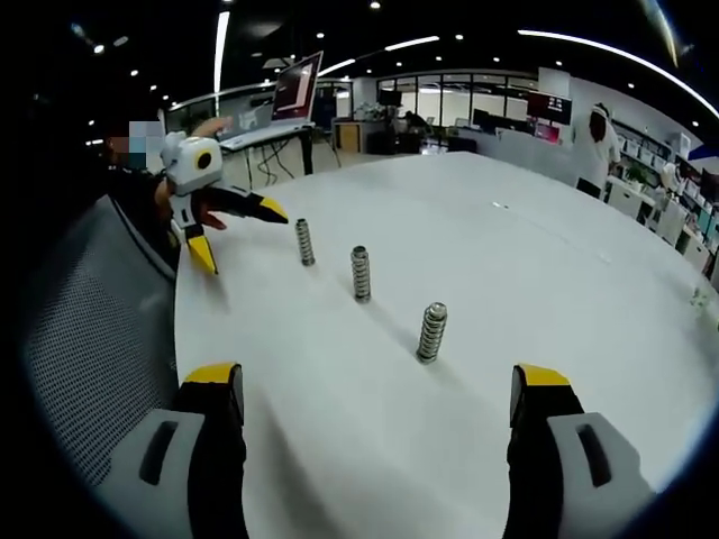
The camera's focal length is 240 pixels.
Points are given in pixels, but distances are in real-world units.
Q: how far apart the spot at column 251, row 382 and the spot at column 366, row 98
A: 671.3 centimeters
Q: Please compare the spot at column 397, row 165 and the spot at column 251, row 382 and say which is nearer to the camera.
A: the spot at column 251, row 382
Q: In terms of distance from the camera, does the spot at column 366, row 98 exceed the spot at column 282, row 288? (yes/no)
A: yes
